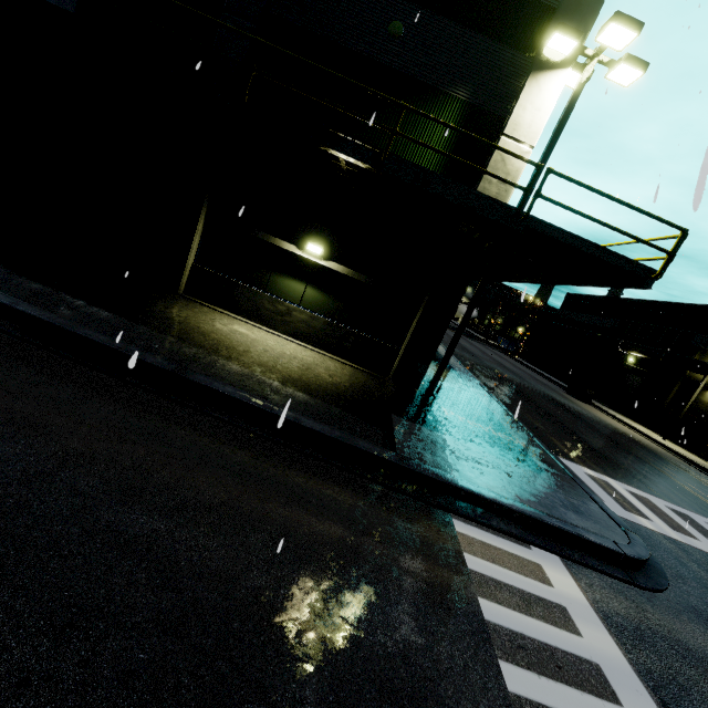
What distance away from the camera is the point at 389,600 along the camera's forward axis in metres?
3.68

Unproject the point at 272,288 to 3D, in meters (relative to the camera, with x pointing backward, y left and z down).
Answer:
(-11.07, 2.54, -2.06)

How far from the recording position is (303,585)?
3.43 metres

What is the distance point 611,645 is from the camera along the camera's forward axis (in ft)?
14.3

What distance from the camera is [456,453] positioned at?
7477 mm

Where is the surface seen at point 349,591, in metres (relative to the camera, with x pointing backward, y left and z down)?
(-3.58, 0.05, 2.40)

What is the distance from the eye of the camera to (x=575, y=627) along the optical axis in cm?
439

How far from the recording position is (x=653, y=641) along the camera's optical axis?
4734 mm

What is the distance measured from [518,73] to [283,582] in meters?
12.4

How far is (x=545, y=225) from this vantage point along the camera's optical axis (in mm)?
7340

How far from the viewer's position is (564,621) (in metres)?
4.42

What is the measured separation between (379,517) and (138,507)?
9.64ft

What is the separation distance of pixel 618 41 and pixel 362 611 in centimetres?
1227

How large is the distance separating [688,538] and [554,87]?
12.1 meters

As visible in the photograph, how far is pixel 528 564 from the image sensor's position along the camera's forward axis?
17.1ft

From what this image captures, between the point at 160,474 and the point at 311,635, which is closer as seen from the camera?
the point at 311,635

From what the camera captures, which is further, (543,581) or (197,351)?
(197,351)

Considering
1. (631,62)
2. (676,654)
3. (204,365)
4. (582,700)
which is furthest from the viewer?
(631,62)

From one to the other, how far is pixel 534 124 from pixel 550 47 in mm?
1770

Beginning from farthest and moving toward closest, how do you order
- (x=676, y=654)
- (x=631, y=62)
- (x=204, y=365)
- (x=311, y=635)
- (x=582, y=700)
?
(x=631, y=62), (x=204, y=365), (x=676, y=654), (x=582, y=700), (x=311, y=635)

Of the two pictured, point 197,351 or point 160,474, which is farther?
point 197,351

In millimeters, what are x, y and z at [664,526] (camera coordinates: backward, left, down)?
(-9219, -8081, 4480)

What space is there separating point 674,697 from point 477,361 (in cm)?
2535
